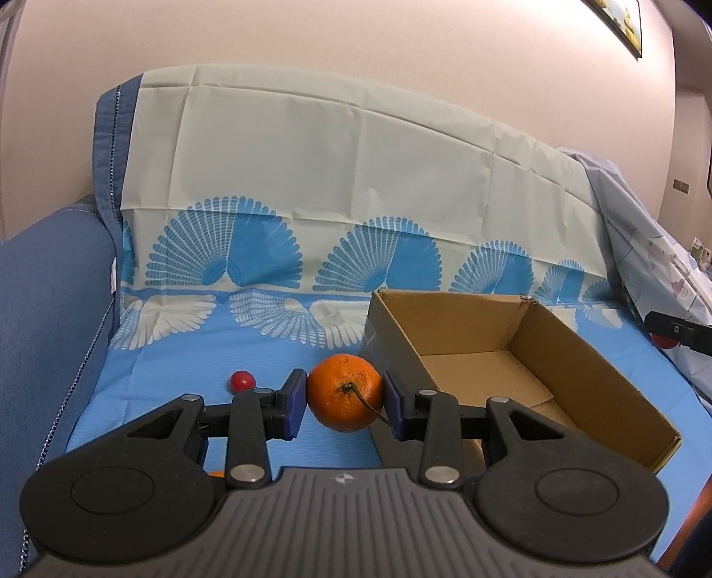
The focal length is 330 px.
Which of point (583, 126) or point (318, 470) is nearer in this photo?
point (318, 470)

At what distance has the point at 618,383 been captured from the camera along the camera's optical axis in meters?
0.31

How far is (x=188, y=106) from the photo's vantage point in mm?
442

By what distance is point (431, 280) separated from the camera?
0.69 m

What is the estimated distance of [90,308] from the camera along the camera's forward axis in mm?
341

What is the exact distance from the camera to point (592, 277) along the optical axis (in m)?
0.88

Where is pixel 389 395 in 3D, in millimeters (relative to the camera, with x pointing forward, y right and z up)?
(125, 16, -38)

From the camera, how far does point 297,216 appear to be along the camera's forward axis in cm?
55.9

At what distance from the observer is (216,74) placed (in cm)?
44.6

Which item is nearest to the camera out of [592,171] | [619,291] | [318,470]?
[318,470]

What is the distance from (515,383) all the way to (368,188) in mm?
419

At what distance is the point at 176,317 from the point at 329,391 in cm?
45.3

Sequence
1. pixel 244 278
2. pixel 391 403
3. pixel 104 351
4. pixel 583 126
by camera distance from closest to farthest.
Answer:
pixel 391 403, pixel 104 351, pixel 244 278, pixel 583 126

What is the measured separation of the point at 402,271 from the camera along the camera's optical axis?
659mm

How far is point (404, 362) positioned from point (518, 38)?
3.365 ft

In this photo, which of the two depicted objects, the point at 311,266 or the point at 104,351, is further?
the point at 311,266

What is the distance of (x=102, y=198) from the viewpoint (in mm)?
425

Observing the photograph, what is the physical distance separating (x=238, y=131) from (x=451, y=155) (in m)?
0.42

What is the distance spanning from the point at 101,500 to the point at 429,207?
673 mm

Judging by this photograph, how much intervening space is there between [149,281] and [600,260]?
1.26 m

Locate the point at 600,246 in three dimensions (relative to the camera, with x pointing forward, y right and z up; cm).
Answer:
(86.4, 85.0, 17.4)

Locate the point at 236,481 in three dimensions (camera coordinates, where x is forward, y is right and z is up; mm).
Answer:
(58, -23, -37)

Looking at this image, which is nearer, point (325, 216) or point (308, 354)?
point (308, 354)
